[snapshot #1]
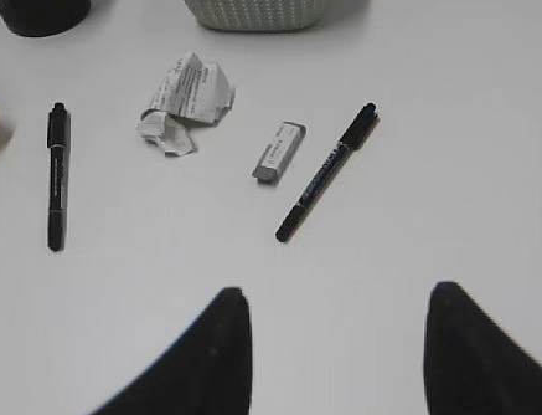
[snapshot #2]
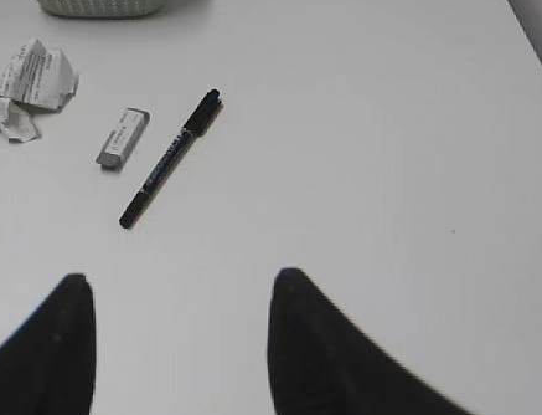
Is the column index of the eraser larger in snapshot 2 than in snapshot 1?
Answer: no
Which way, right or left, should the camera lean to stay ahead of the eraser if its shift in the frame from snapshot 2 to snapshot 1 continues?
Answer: right
